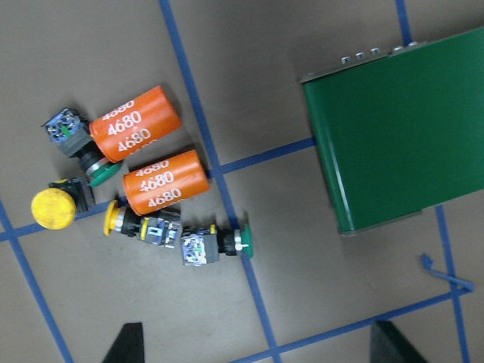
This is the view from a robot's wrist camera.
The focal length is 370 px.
(1) If I stand where the camera is, which way do I move my hand to go from the yellow-capped button near (53, 207) to the orange cylinder near (145, 119), left or right?
Solution: Right.
(2) If the orange cylinder near (145, 119) were exchanged with the yellow-capped button near (53, 207), would the orange cylinder near (145, 119) have to travel leftward in the camera's view?
Solution: Yes.
(3) With y pointing up, when moving the mouse from the orange cylinder near (145, 119) to the yellow-capped button near (53, 207), is the vertical offset negative or positive?
Solution: Negative.
